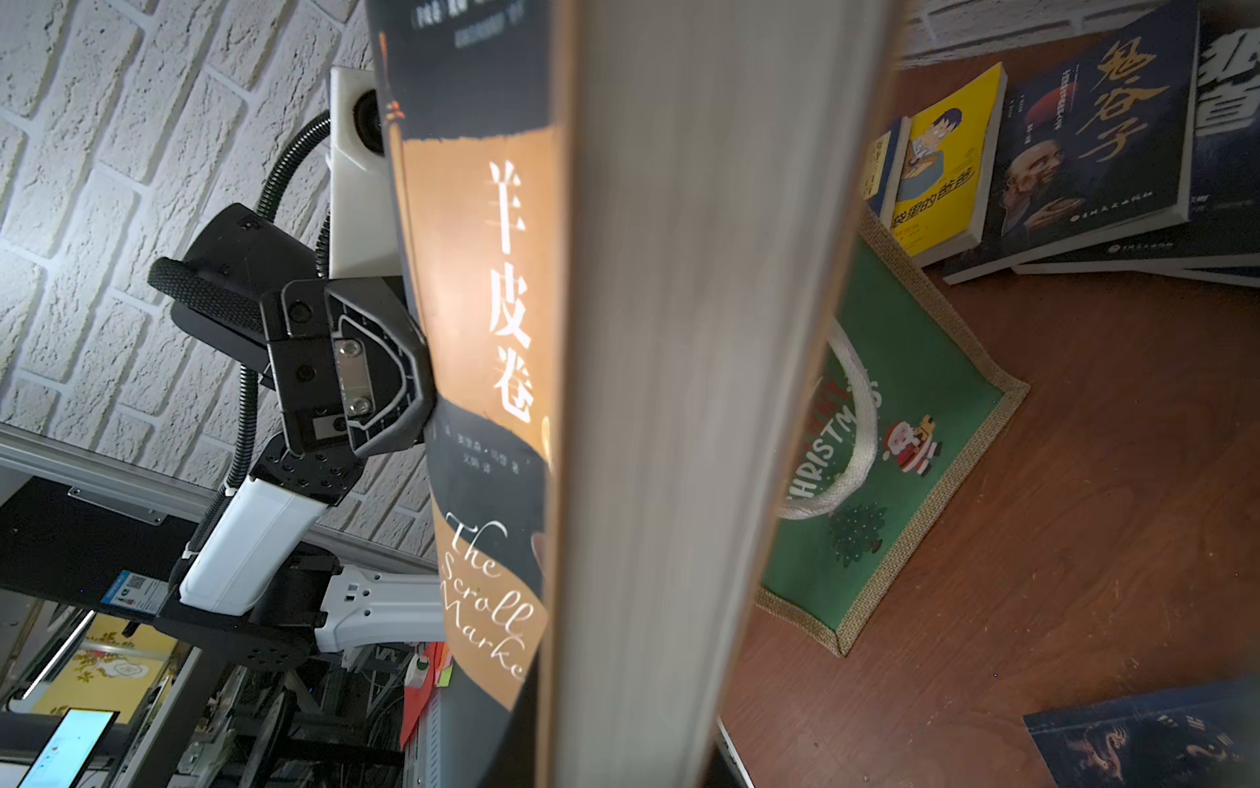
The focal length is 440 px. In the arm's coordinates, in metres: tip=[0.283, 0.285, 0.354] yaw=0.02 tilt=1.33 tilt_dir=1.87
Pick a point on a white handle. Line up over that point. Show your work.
White handle: pixel (860, 466)
Where the gripper would land: (1049, 763)
Error right in the picture ≈ -0.008 m
Error up in the picture ≈ 0.150 m
Picture right, in the arm's axes = (cos(yaw), sin(yaw)) = (cos(0.02), sin(0.02)) = (1.000, 0.020)
Picture up, in the arm's axes = (-sin(yaw), cos(yaw)) = (-0.020, 1.000)
Move = error right × picture right + error up × picture up = -0.008 × (1.000, 0.020) + 0.150 × (-0.020, 1.000) = (-0.011, 0.150) m
Goal = tip + move = (0.283, 0.285) + (-0.011, 0.150) = (0.272, 0.435) m
Length of the move = √((-0.011)² + 0.150²) = 0.150 m
Lined up before moving (within 0.02 m)? 0.150 ≥ 0.02, so no
